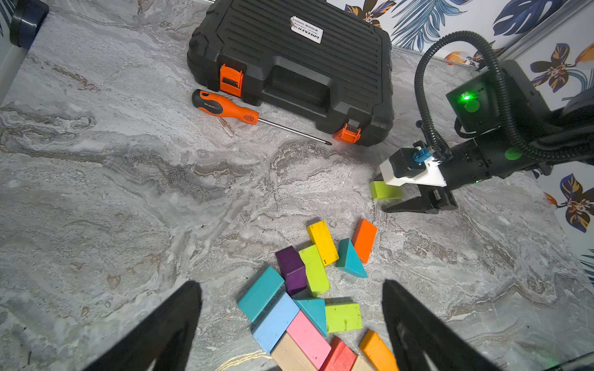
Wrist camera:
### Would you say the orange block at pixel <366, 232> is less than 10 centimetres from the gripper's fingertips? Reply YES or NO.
NO.

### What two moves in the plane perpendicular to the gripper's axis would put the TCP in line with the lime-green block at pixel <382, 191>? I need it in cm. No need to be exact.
17 centimetres to the right; 11 centimetres down.

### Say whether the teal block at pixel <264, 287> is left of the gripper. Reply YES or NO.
YES.

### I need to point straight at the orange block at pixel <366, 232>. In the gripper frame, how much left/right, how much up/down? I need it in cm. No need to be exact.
12 centimetres to the right; 15 centimetres down.

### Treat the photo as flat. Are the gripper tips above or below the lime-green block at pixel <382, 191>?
Below.

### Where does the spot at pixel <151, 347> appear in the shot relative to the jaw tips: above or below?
Below.

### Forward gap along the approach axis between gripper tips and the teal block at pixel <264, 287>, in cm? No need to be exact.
12 centimetres.

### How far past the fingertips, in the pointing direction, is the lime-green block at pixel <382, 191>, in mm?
270 millimetres.

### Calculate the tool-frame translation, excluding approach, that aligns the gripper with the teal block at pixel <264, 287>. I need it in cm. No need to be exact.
4 centimetres to the left; 16 centimetres down.

